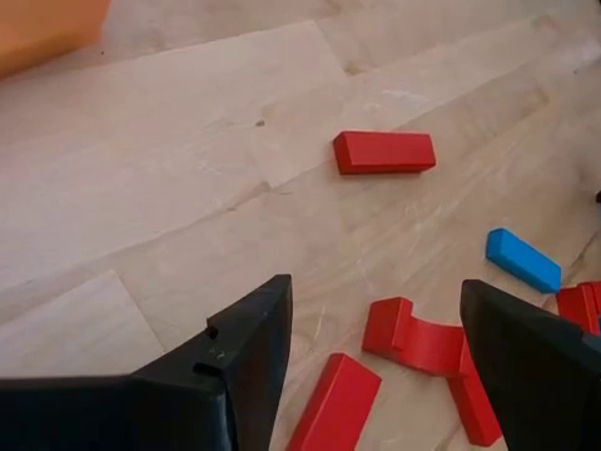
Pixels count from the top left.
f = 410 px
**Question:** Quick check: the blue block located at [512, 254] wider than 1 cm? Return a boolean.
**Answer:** true

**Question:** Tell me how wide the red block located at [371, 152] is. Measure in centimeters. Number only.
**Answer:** 3

